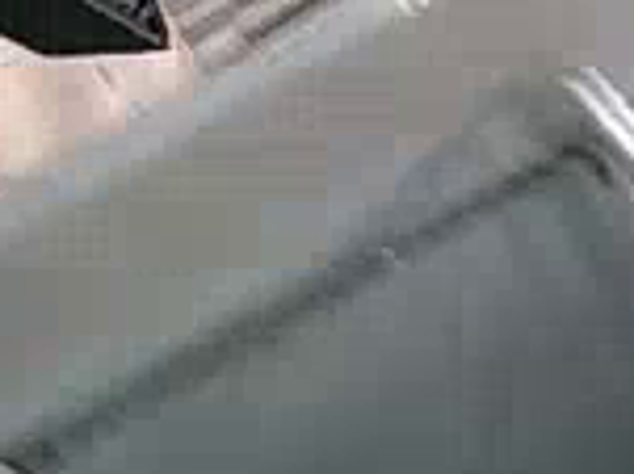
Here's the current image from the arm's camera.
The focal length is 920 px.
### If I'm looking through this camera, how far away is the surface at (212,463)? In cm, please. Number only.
43.7

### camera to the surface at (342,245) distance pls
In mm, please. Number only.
375

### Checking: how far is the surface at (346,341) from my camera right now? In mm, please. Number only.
410

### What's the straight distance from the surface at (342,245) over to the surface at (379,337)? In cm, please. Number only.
6.0

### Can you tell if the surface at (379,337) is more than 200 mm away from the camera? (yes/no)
Yes

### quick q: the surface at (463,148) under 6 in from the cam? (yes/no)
No

